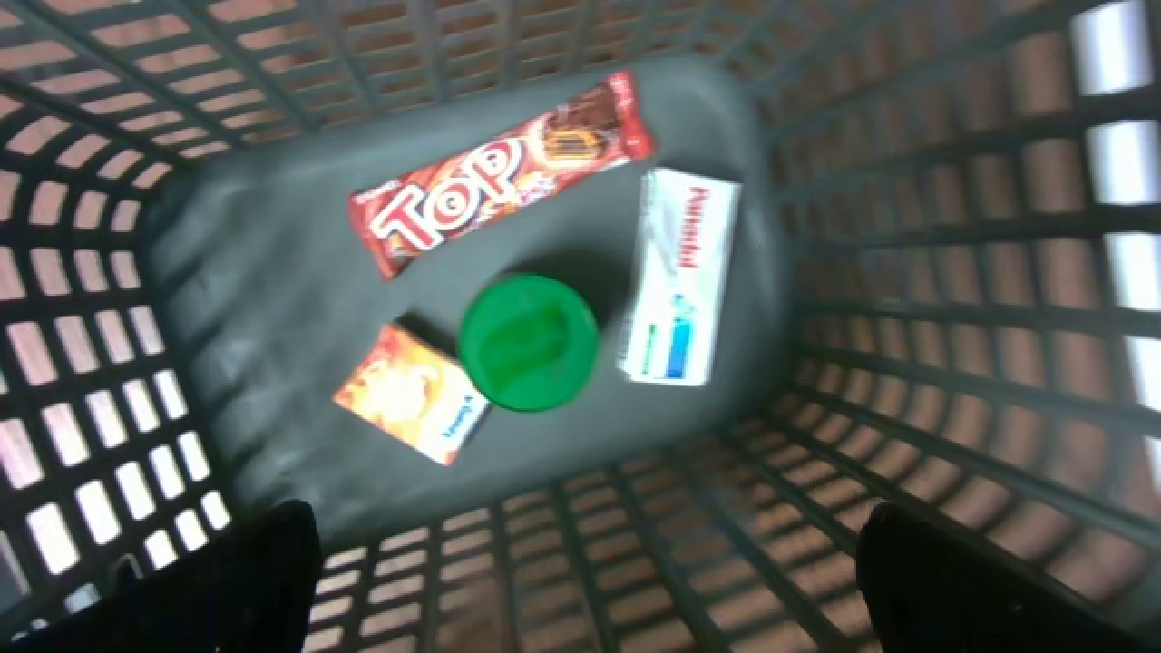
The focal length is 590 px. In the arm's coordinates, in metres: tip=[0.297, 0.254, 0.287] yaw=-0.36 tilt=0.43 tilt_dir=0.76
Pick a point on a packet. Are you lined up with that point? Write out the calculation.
Packet: pixel (461, 193)
Spot straight below the gripper: (506, 368)
Gap right in the image ≈ -0.021 m
Gap up in the image ≈ 0.090 m
Image right, in the arm's axes = (cos(yaw), sin(yaw)) = (cos(-0.36), sin(-0.36)) = (0.936, -0.352)
Image up, in the arm's axes = (-sin(yaw), cos(yaw)) = (0.352, 0.936)
Move = gap right × image right + gap up × image up = -0.021 × (0.936, -0.352) + 0.090 × (0.352, 0.936) = (0.012, 0.092) m
Target = tip + move = (0.297, 0.254) + (0.012, 0.092) = (0.309, 0.346) m
Distance to move = √(0.012² + 0.092²) = 0.093 m
Lined up (within 0.02 m)? 0.093 ≥ 0.02, so no
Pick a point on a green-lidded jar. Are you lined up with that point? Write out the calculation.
Green-lidded jar: pixel (530, 334)
Spot straight below the gripper: (506, 368)
Gap right in the image ≈ 0.011 m
Gap up in the image ≈ 0.016 m
Image right, in the arm's axes = (cos(yaw), sin(yaw)) = (cos(-0.36), sin(-0.36)) = (0.936, -0.352)
Image up, in the arm's axes = (-sin(yaw), cos(yaw)) = (0.352, 0.936)
Move = gap right × image right + gap up × image up = 0.011 × (0.936, -0.352) + 0.016 × (0.352, 0.936) = (0.016, 0.011) m
Target = tip + move = (0.297, 0.254) + (0.016, 0.011) = (0.313, 0.265) m
Distance to move = √(0.016² + 0.011²) = 0.019 m
Lined up (within 0.02 m)? 0.019 < 0.02, so yes
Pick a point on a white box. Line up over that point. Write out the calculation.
White box: pixel (686, 200)
Spot straight below the gripper: (506, 368)
Gap right in the image ≈ 0.108 m
Gap up in the image ≈ 0.090 m
Image right, in the arm's axes = (cos(yaw), sin(yaw)) = (cos(-0.36), sin(-0.36)) = (0.936, -0.352)
Image up, in the arm's axes = (-sin(yaw), cos(yaw)) = (0.352, 0.936)
Move = gap right × image right + gap up × image up = 0.108 × (0.936, -0.352) + 0.090 × (0.352, 0.936) = (0.133, 0.046) m
Target = tip + move = (0.297, 0.254) + (0.133, 0.046) = (0.430, 0.300) m
Distance to move = √(0.133² + 0.046²) = 0.141 m
Lined up to begin with (within 0.02 m)? 0.141 ≥ 0.02, so no
